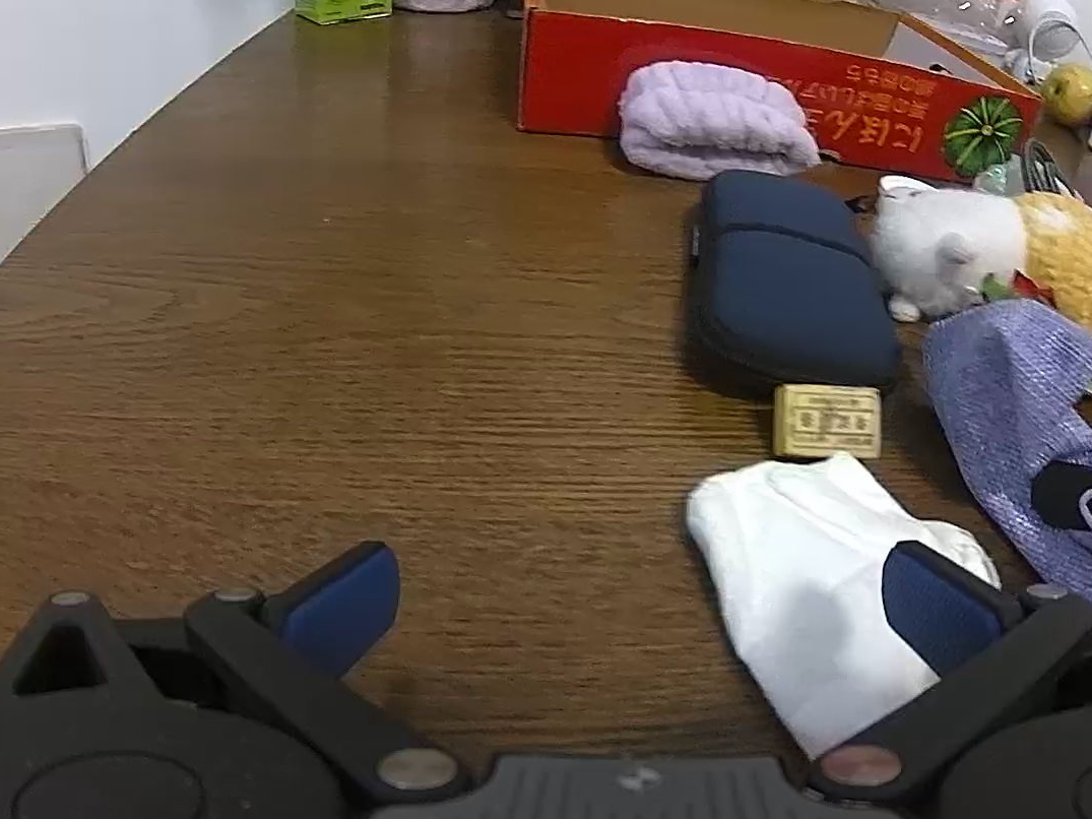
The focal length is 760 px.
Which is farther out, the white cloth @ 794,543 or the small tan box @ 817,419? small tan box
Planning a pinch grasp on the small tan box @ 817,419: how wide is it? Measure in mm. 21
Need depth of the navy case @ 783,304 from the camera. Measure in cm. 24.9
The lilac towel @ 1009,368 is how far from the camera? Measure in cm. 19.9
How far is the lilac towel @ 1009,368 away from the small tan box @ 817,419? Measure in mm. 60
